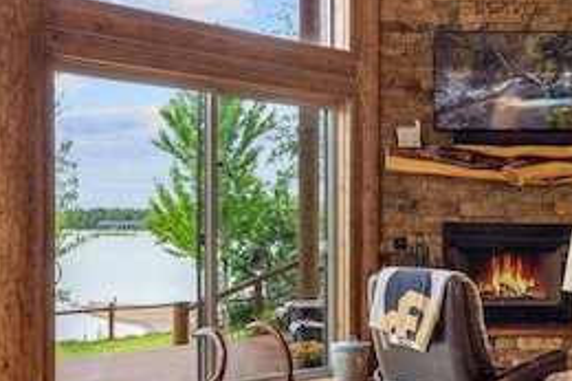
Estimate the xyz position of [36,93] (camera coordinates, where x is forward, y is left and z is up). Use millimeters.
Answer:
(5218, 1420, 560)

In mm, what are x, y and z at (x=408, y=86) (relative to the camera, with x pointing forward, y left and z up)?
(6708, -1008, 852)

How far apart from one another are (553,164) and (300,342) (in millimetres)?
2480

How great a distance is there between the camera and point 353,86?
6673 mm

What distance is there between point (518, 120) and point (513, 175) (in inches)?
19.0

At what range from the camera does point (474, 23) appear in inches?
260

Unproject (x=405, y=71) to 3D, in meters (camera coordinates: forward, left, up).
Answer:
(6.71, -0.99, 0.98)

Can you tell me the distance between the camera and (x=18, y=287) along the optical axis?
5.10 metres

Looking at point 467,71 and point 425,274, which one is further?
point 467,71

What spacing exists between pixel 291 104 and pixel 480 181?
5.35 feet

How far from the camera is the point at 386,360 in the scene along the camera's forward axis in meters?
4.15

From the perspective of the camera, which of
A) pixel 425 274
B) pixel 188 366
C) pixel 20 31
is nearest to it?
pixel 425 274

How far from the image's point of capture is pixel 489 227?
6.52 meters

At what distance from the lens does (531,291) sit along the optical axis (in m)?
6.55

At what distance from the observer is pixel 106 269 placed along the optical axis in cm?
574

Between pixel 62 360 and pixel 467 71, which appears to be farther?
pixel 467 71

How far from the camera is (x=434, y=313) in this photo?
3.76m

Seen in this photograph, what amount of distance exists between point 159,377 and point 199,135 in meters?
1.75

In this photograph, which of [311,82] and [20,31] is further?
[311,82]

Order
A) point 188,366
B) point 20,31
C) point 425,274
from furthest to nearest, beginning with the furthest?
point 188,366 > point 20,31 > point 425,274

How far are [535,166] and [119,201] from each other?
10.1ft

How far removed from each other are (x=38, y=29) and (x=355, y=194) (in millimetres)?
2606

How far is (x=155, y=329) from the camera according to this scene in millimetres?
5996
